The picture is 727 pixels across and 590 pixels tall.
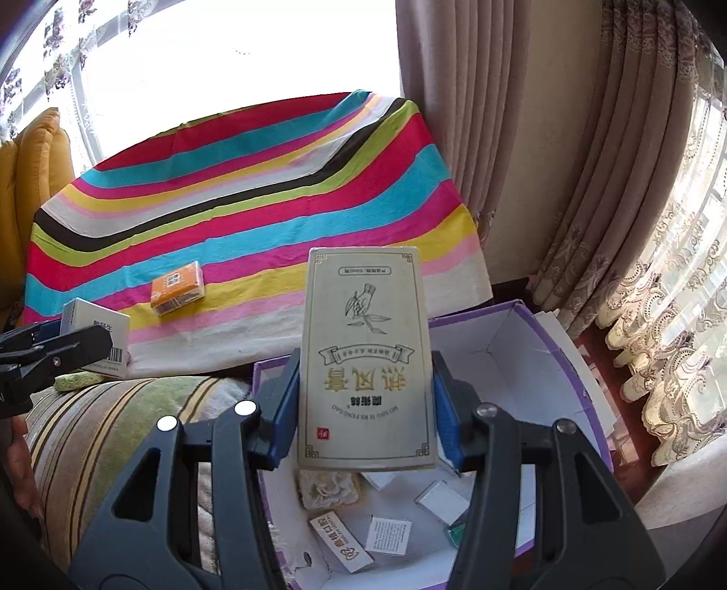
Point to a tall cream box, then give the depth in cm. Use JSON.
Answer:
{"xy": [366, 359], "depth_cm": 10.2}

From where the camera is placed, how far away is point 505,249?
866 mm

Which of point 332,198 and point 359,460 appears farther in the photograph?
point 332,198

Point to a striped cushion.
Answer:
(114,418)

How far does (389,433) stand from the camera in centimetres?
8.9

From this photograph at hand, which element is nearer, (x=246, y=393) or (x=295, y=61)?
(x=246, y=393)

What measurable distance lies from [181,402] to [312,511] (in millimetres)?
179

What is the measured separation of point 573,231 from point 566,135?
0.311 m

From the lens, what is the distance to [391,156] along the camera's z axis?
422mm

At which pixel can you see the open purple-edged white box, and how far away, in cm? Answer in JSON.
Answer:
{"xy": [514, 345], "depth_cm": 30.8}

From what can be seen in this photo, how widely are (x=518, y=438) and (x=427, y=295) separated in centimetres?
25.0

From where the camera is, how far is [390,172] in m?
0.424

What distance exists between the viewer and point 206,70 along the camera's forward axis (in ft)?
1.514

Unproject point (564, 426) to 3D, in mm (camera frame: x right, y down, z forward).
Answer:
(60, 44, 61)

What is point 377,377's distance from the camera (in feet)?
0.323

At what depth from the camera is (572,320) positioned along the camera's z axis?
2.639 ft

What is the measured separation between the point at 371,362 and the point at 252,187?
0.519 metres

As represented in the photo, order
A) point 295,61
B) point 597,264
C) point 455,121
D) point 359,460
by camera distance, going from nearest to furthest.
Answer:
point 359,460, point 455,121, point 295,61, point 597,264

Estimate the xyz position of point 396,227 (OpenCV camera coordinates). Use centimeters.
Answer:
(4.0, -7.8, 39.0)

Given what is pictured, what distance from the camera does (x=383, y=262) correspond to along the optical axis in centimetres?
12.2
